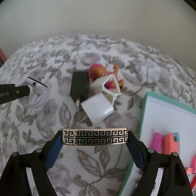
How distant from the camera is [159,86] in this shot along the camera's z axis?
19.3 centimetres

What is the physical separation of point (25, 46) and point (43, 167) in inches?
28.76

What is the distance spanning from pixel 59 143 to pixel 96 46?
31.1cm

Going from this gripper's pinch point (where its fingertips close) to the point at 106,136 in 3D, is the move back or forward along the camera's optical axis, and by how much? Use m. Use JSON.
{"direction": "back", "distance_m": 0.028}

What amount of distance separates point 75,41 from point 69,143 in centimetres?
38.1

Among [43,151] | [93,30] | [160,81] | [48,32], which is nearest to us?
[43,151]

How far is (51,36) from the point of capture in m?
0.423

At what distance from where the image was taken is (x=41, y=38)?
440 mm

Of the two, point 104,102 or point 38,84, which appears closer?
point 38,84

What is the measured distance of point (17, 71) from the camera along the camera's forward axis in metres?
0.272

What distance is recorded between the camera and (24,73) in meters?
0.253

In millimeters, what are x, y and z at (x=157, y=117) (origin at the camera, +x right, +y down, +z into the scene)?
(118, 36, 153)

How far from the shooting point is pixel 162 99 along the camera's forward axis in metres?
0.151

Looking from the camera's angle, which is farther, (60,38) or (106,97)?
(60,38)

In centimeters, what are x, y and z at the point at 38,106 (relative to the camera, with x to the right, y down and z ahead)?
(-8.4, 1.0, 11.0)

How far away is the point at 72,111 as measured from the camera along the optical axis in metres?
0.171

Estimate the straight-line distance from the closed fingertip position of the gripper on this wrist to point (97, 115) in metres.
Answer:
0.025

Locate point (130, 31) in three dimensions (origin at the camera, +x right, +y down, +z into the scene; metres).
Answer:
(0.140, -0.289, 0.305)

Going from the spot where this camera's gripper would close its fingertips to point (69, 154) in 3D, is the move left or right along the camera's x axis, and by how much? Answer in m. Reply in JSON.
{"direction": "left", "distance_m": 0.044}

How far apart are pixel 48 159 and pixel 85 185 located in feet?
0.341

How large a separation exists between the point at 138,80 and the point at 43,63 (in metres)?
0.300

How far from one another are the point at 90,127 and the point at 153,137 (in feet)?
0.385

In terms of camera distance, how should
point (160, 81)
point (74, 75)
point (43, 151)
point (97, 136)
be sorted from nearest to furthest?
point (43, 151) → point (97, 136) → point (74, 75) → point (160, 81)

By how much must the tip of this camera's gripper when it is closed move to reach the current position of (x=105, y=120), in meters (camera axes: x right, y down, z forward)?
(0.019, -0.008, 0.034)

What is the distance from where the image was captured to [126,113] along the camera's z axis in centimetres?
16.4

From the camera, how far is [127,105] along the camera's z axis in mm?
172

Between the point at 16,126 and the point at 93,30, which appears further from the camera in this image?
the point at 93,30
